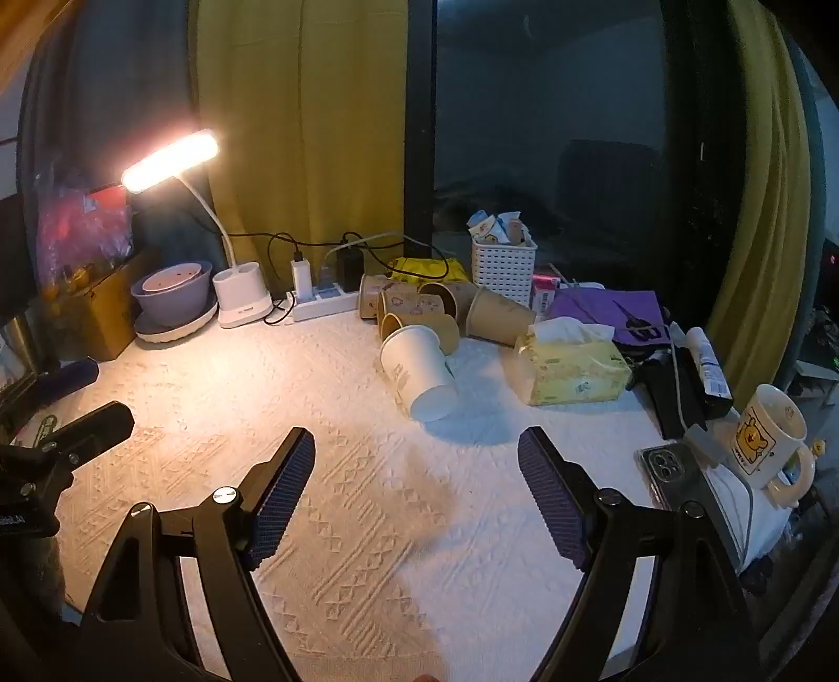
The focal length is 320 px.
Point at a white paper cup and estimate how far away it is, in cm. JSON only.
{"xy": [412, 358], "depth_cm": 32.1}
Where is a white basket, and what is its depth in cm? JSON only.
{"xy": [502, 268], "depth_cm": 49.2}
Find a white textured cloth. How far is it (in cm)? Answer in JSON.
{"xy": [418, 557], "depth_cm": 20.2}
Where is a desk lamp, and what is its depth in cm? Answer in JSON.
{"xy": [243, 297], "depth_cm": 51.3}
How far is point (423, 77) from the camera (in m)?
0.432
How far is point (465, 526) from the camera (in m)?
0.225
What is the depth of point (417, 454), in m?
0.291
